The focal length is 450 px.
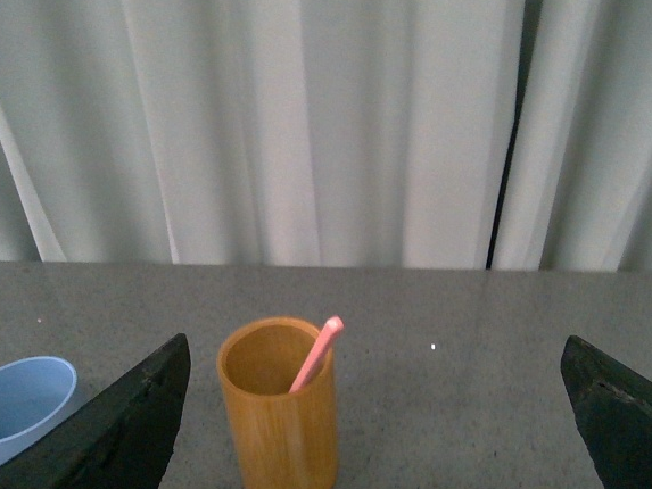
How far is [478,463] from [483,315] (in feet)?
0.61

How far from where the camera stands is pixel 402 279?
567 mm

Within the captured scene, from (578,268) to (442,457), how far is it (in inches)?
15.14

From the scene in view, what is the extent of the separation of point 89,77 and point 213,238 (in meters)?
0.25

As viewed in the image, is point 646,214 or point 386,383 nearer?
point 386,383

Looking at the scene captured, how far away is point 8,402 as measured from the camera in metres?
0.33

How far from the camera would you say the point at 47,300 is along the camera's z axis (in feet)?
1.80

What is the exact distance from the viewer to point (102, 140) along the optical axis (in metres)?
0.61

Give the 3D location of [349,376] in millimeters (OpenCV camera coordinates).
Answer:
(23, 130, 442)

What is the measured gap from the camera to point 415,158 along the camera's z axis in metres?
0.59

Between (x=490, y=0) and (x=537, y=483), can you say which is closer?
(x=537, y=483)

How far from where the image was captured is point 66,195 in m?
0.63

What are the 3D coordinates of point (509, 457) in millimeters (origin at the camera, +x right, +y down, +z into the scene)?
(152, 177, 370)

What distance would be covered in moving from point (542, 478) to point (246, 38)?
52.9cm

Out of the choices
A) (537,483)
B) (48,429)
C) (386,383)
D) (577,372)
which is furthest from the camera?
(386,383)

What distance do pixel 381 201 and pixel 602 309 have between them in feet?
1.00

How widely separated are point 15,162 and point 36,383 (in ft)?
1.24

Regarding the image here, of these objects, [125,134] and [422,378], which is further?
[125,134]

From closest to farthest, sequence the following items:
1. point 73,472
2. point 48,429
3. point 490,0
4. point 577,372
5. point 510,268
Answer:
point 73,472, point 577,372, point 48,429, point 490,0, point 510,268

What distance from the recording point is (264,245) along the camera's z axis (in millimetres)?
632

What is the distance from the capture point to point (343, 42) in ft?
1.70

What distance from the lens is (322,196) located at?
24.40 inches

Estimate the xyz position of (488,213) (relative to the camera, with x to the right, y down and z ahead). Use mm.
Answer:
(219, -42, 608)
